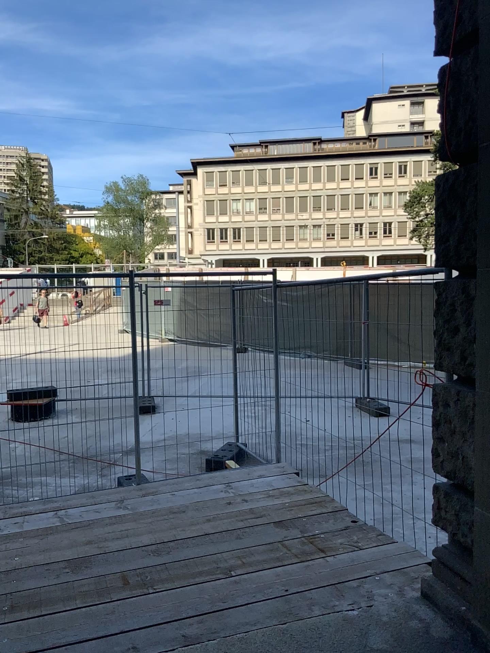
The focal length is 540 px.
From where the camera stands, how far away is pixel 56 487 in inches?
169

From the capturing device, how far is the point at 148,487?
439 centimetres

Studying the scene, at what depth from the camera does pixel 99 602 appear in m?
2.77

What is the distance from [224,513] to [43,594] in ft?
4.43

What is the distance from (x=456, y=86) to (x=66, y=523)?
3520mm

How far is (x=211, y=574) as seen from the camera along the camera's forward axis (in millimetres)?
3031

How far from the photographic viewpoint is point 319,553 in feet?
10.7

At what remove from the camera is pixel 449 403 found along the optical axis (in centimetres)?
259

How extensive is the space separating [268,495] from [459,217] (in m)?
2.59

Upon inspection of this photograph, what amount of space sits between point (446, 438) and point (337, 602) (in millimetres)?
1008

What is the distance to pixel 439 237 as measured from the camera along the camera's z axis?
2.63 m

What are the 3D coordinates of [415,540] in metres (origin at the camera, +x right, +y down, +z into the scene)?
(1.34, 1.73, 4.23)

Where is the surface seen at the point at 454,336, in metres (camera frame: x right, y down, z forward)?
(1.01, 0.08, 2.61)

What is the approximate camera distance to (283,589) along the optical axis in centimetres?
287

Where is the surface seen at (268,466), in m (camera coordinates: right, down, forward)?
(0.22, 1.35, 4.97)

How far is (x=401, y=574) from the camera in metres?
3.00

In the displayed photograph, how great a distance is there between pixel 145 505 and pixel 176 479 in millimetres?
654
